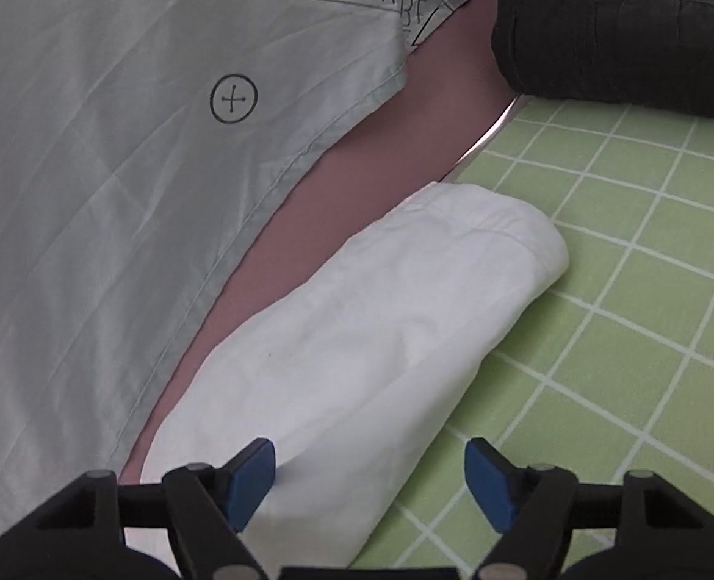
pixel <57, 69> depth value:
15.6 cm.
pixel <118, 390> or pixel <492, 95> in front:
Pixel <118, 390>.
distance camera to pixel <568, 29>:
20.3 cm.
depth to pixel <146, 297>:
22.3 cm.
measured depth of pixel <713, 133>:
18.3 cm.
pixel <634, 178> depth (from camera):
20.0 cm.
